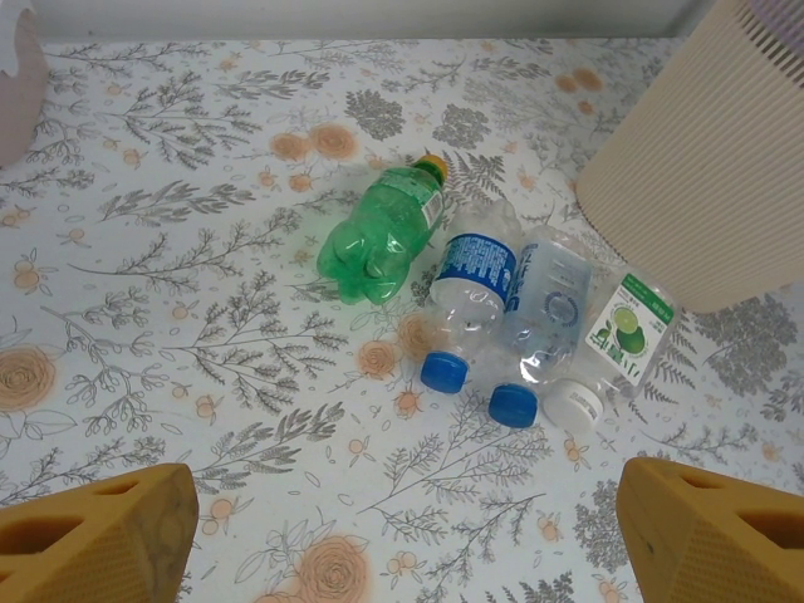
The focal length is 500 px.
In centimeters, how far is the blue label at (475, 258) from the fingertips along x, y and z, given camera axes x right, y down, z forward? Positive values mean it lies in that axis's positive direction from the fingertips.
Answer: (5.5, -6.6, 26.6)
